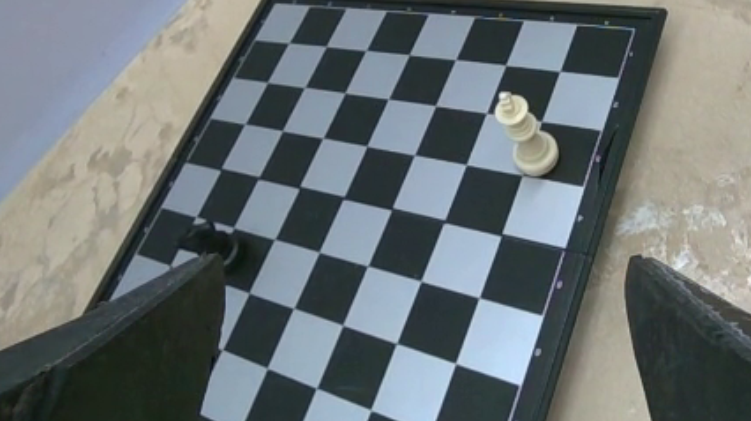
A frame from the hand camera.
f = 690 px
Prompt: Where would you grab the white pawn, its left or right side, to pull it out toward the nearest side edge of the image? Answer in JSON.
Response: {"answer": "right"}

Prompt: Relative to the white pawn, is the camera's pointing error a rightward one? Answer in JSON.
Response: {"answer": "no"}

